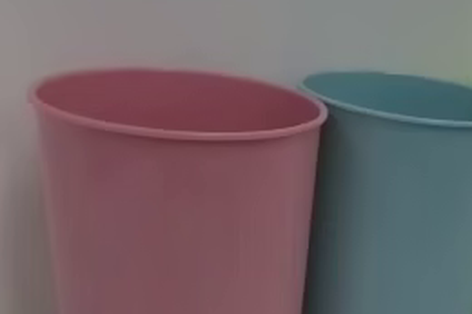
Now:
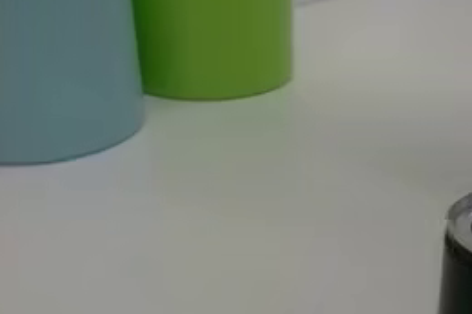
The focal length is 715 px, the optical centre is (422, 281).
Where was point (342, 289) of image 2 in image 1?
out of view
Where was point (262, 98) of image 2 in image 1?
out of view
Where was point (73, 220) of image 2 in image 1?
out of view
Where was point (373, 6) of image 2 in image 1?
out of view
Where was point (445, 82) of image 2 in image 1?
out of view
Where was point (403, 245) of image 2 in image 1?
out of view
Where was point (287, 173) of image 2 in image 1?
out of view
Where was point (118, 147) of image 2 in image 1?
out of view
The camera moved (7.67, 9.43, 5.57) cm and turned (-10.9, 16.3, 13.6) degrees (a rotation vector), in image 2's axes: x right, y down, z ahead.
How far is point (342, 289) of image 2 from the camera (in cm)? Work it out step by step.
In image 1: out of view, so can't triangulate
Depth by eye ≈ 37.6 cm
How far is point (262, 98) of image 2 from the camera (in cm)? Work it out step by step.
In image 1: out of view, so can't triangulate
Depth by eye ≈ 59.7 cm
